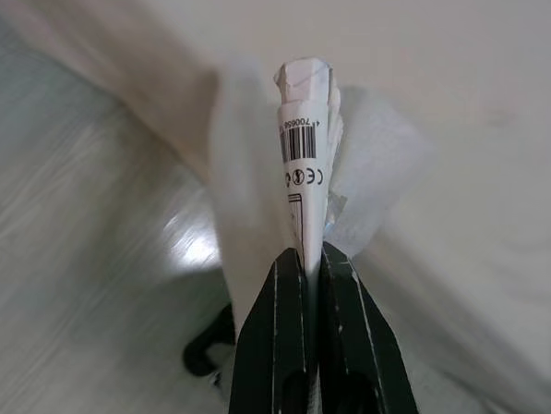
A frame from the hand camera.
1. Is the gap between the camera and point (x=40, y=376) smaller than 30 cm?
No
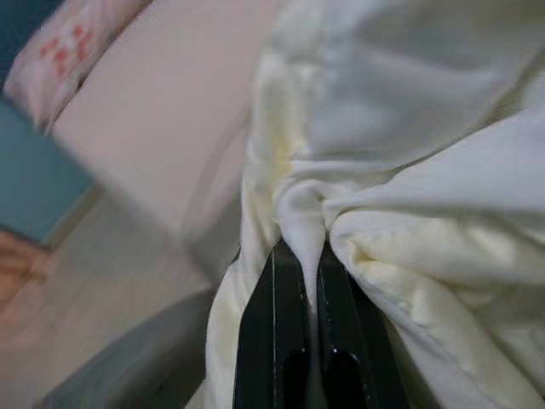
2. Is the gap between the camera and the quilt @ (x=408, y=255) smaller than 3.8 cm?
No
